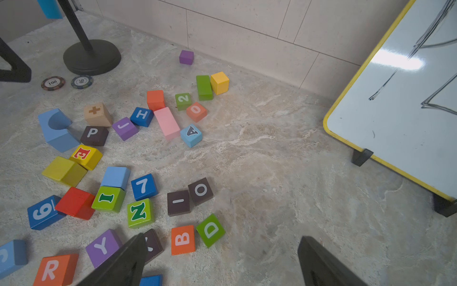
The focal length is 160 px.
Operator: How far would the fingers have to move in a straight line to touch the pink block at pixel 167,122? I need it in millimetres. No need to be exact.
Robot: 252 mm
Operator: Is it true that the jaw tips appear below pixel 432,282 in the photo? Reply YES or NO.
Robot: NO
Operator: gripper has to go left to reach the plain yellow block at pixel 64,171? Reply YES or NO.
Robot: YES
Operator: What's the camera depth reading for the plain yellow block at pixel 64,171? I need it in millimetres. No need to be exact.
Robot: 227 mm
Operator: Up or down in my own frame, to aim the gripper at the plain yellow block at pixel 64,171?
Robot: down
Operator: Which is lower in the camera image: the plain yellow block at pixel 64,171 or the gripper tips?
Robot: the gripper tips
